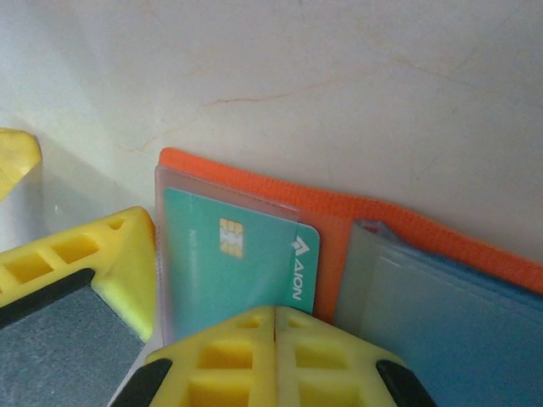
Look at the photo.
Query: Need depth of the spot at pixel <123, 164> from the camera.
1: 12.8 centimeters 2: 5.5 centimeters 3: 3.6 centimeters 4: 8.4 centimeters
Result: 1
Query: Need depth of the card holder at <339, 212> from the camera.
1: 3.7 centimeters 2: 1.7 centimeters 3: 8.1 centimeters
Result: 3
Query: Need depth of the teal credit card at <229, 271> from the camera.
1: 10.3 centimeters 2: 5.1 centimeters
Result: 1
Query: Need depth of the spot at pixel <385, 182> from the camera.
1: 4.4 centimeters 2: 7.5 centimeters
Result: 2
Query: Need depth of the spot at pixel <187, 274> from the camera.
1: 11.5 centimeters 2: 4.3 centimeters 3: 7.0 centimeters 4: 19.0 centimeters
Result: 1
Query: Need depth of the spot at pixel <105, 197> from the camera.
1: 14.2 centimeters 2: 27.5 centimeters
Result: 1
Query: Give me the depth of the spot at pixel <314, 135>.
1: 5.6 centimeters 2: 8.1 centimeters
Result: 2
